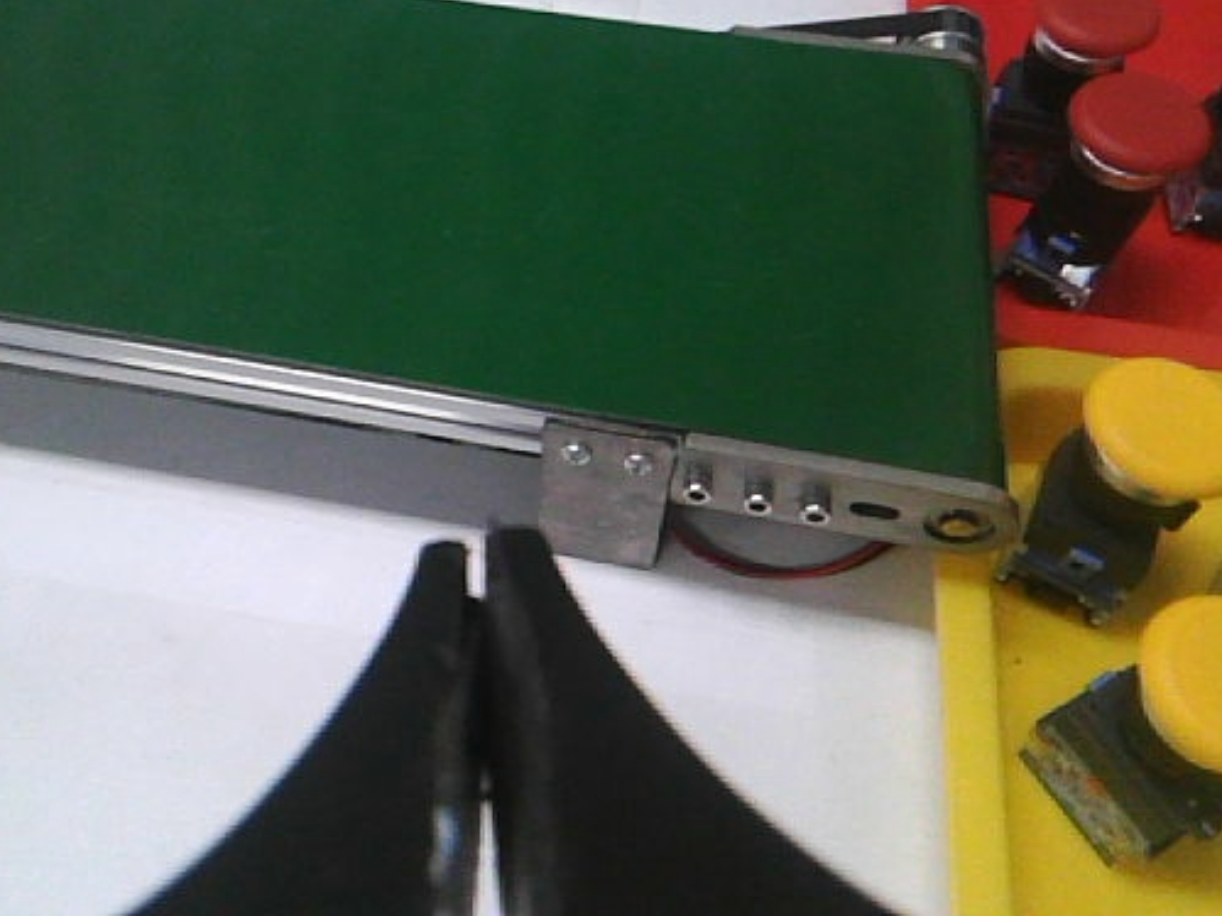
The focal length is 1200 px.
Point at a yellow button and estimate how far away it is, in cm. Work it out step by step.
Position in the image: (1201, 647)
Opposite edges: (1201, 596), (1201, 765)
Size in the image = 765 - 596 = 169 px
Real size: about 3.5 cm
Distance = focal length * real size / size in the image = 1200 * 3.5 / 169 = 24.9 cm
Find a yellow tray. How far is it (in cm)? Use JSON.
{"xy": [1022, 657], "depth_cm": 33.0}
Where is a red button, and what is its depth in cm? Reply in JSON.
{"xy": [1093, 11], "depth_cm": 37.7}
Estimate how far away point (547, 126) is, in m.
0.359
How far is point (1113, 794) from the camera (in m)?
0.280
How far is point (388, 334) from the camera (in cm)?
31.3
